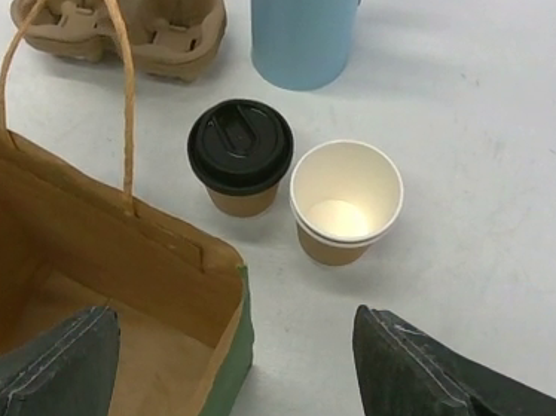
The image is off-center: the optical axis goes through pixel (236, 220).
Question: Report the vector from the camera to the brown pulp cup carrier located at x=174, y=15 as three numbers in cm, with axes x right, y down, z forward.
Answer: (-6.5, -21.7, 61.9)

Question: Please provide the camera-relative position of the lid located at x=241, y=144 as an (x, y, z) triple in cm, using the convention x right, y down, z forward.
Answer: (0.4, -6.2, 47.7)

